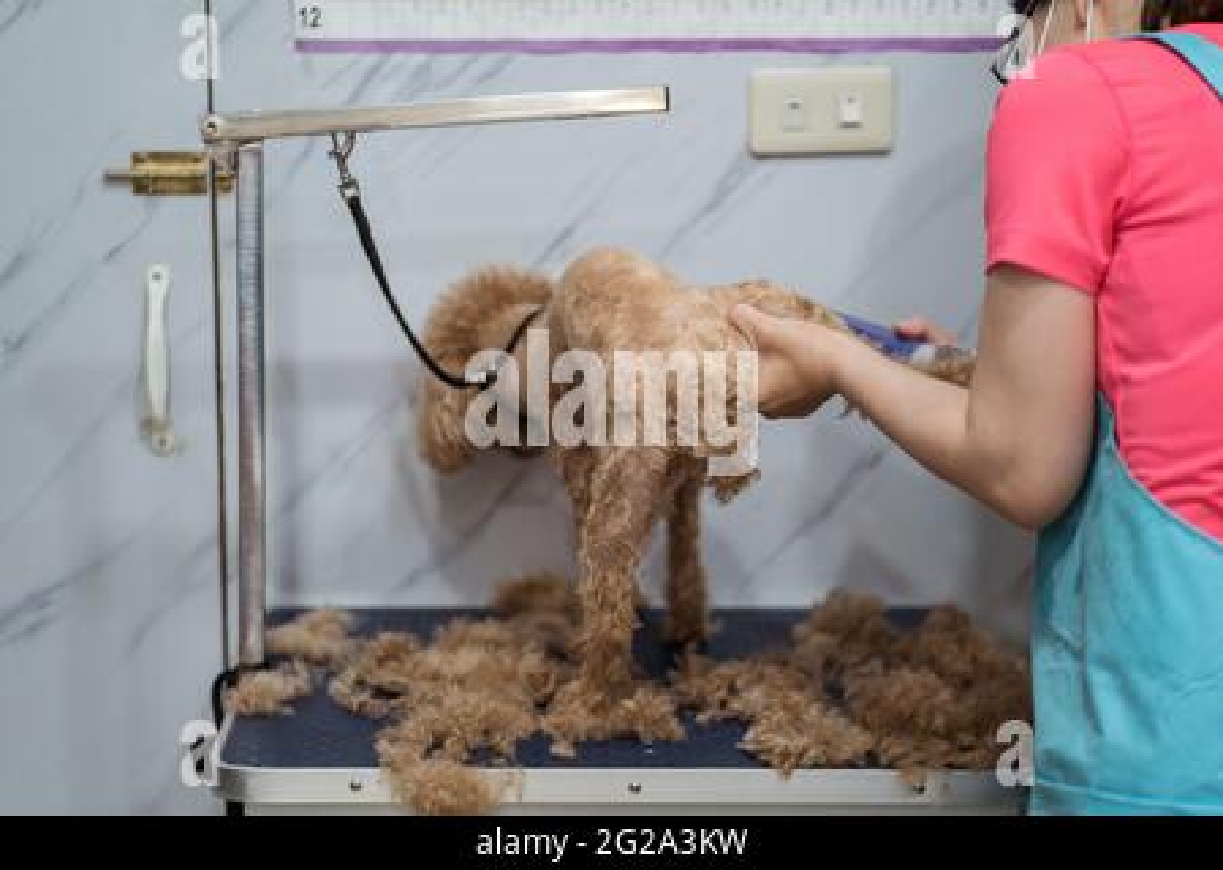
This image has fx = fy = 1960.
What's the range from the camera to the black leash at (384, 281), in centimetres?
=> 146.9
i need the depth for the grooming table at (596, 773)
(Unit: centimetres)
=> 139.4
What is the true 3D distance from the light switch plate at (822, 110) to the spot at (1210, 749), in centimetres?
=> 67.1
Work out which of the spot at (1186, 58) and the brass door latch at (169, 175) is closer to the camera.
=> spot at (1186, 58)
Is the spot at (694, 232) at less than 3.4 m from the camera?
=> yep
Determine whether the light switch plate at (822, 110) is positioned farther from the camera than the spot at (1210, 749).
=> yep
